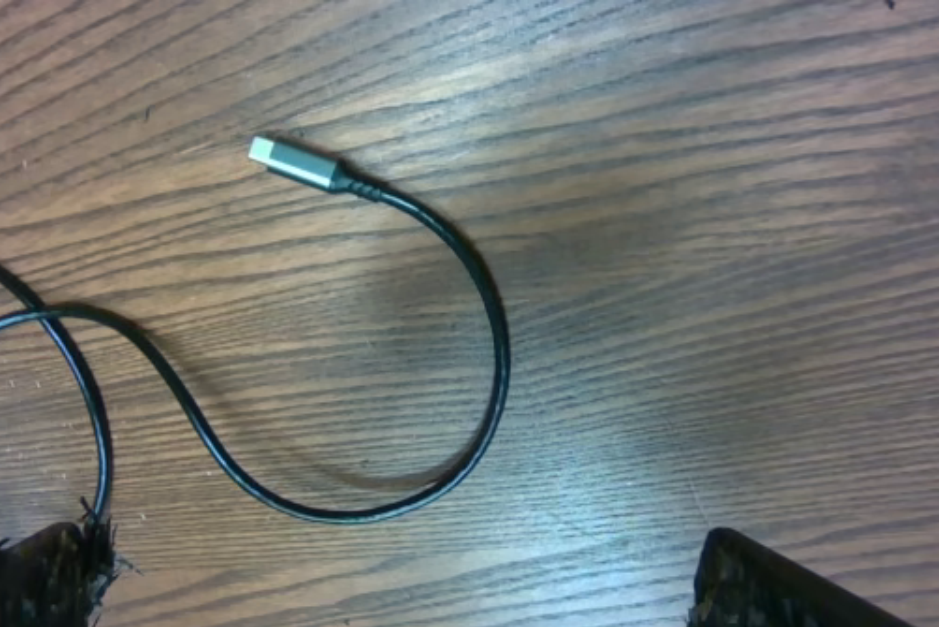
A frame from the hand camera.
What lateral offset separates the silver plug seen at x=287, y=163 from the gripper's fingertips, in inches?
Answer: Left by 1.5 inches.
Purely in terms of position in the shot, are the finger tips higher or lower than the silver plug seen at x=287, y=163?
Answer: Lower.
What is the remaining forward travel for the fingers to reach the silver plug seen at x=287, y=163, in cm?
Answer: Approximately 12.0 centimetres.
